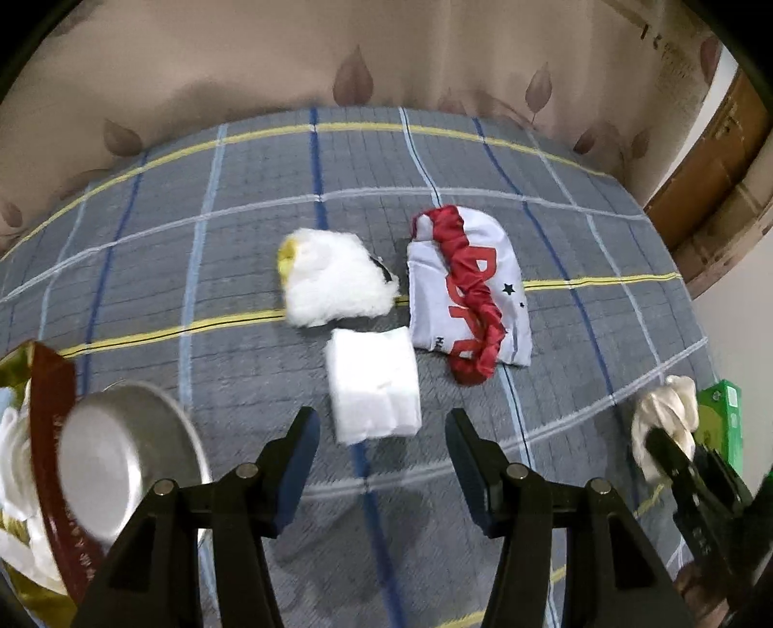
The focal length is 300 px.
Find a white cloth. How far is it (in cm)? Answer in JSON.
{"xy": [371, 369], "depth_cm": 15.9}
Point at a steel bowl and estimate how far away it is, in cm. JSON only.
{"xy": [146, 446], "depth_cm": 13.2}
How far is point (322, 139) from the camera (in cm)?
25.7
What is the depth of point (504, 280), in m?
0.19
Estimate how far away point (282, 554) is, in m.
0.12
